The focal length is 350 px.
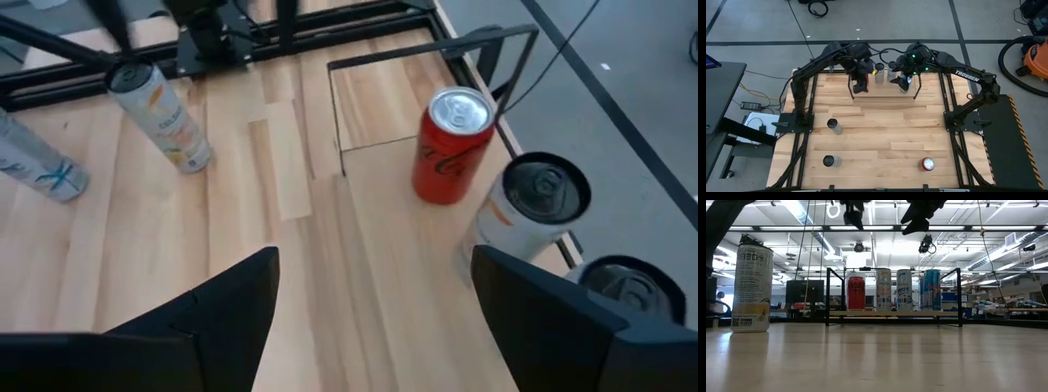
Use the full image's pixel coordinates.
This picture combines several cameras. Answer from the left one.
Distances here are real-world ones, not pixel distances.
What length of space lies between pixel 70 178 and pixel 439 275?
48.9cm

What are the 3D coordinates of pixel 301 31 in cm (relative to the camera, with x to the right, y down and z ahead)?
(-8.0, -29.4, 62.6)

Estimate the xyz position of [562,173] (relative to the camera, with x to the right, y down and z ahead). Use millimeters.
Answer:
(144, -15, 234)

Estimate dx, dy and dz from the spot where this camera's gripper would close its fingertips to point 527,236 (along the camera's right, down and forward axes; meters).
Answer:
(0.110, 0.007, 0.126)

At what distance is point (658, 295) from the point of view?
19.4cm

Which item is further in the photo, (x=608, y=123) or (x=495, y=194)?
(x=608, y=123)

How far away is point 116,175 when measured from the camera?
50.5 centimetres

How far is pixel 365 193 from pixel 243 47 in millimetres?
356

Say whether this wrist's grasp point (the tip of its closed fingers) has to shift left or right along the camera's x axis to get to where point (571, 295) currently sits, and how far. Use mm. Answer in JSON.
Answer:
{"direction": "right", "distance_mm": 35}

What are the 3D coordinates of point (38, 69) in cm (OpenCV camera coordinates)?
(-52.4, -21.5, 59.7)

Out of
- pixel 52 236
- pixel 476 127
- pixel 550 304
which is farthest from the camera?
pixel 52 236

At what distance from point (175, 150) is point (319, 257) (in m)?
0.227

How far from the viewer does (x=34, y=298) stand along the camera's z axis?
0.424 meters

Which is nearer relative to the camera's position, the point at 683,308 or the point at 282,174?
the point at 683,308

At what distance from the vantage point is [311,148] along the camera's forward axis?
50.8 cm

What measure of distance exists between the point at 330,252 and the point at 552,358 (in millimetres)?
366

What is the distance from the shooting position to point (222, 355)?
69 mm

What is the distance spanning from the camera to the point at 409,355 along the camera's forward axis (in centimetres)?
33.1

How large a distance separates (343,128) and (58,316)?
42.5 centimetres

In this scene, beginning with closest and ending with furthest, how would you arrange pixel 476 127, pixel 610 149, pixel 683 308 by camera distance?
pixel 683 308, pixel 476 127, pixel 610 149

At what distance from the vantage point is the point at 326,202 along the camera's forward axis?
46.5 centimetres

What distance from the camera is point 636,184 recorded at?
4.463ft

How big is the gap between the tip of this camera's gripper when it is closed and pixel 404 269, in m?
0.272

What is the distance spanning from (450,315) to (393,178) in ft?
0.537

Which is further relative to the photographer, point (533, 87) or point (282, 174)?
point (533, 87)

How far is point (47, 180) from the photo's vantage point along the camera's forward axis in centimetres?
44.8

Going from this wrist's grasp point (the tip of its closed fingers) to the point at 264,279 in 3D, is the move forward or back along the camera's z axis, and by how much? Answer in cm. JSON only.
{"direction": "back", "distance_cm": 1.8}
